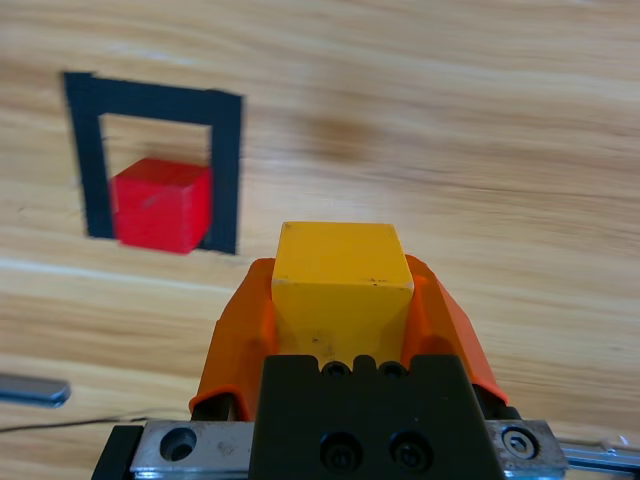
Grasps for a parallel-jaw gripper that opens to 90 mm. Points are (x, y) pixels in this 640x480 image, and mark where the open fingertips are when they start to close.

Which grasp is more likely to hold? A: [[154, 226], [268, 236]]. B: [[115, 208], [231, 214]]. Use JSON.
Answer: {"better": "B", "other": "finger_hits_object"}

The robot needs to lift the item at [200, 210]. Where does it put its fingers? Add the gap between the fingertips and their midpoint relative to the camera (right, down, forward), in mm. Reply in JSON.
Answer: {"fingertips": [[154, 125], [188, 260]], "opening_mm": 86, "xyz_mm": [-88, -30, 235]}

